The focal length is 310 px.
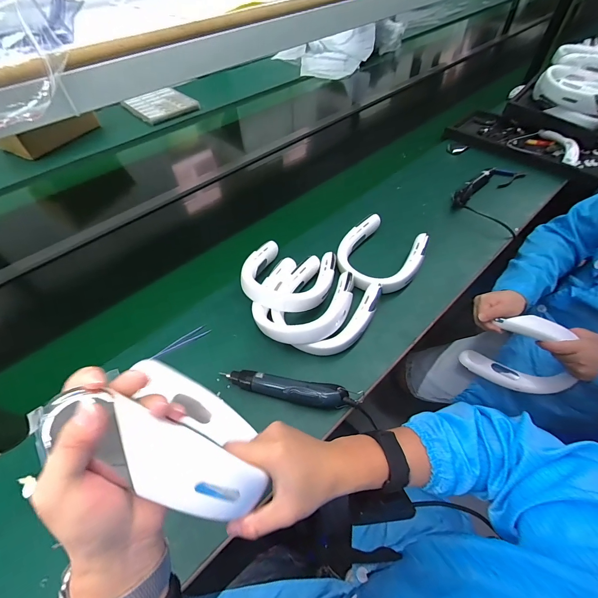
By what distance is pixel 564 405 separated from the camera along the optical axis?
727mm

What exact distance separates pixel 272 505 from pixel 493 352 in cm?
82.6

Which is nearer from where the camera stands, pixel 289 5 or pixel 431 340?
pixel 289 5

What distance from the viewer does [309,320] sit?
636 mm

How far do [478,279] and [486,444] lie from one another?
1.712 ft

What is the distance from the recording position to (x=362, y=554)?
518 millimetres

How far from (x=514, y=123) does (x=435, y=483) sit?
124.9cm

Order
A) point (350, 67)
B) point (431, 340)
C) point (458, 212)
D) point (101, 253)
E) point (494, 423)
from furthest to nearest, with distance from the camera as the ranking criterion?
1. point (350, 67)
2. point (101, 253)
3. point (431, 340)
4. point (458, 212)
5. point (494, 423)

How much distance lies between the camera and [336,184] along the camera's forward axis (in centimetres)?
107.8

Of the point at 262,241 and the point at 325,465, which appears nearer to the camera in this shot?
the point at 325,465

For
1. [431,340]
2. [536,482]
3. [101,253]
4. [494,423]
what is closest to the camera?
[536,482]

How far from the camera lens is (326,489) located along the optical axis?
0.997 ft

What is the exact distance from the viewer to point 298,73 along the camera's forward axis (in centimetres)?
169.7

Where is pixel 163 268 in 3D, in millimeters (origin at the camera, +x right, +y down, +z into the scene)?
(-600, -134, 1374)

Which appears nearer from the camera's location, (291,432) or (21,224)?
(291,432)

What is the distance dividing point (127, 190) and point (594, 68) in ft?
6.27

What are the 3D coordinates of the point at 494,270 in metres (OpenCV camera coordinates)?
(0.477, -0.069, 0.757)

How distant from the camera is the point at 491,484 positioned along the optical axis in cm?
33.6

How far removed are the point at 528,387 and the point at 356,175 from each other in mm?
835

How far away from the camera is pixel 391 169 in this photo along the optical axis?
3.509 feet

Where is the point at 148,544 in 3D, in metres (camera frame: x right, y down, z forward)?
(-0.110, 0.180, 0.228)

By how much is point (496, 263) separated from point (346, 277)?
1.338 feet

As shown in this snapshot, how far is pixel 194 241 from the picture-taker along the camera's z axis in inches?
55.74
